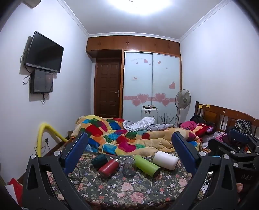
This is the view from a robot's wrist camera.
Along the camera's viewing axis, the white cup at <165, 160> is 1.5 ft out.
By my estimate, the colourful patchwork quilt at <123, 135> is 3.2 ft from the camera.
Straight-line distance, the colourful patchwork quilt at <123, 135> to the lime green tumbler at <146, 165>: 1.9 ft.
The lime green tumbler at <146, 165> sits 1.4 ft from the camera.
The camera is separated from the red flask at <108, 167> by 1.4 ft.
The distance between the lens and the point at <108, 134> is 3.5 ft.
The depth of the dark green cup at <99, 160> is 1.5 ft.
The segment joining the white cup at <165, 160> and the red flask at <108, 167> has a length of 1.0 ft.
